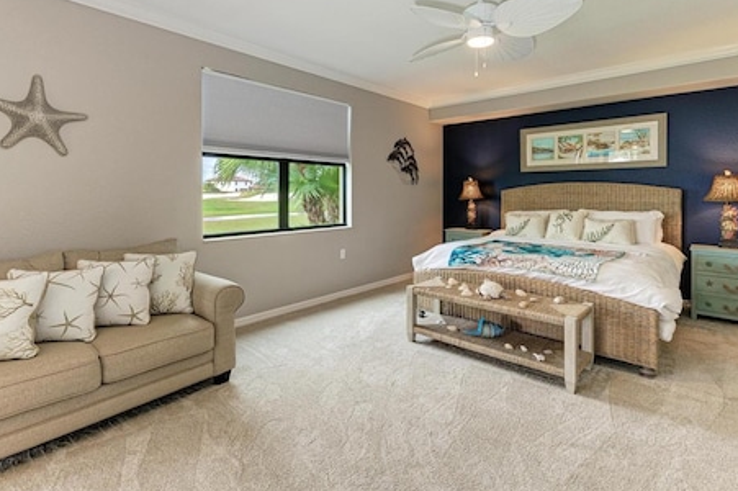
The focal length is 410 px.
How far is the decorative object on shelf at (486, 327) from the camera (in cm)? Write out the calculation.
Edge pixels: (465, 328), (503, 334)
Physical size ≈ 30.6 cm
Size in the image = sqrt((503 - 465)^2 + (334 - 328)^2) = 38 px
Depth = focal length * physical size / size in the image = 410 * 30.6 / 38 = 330.2 cm
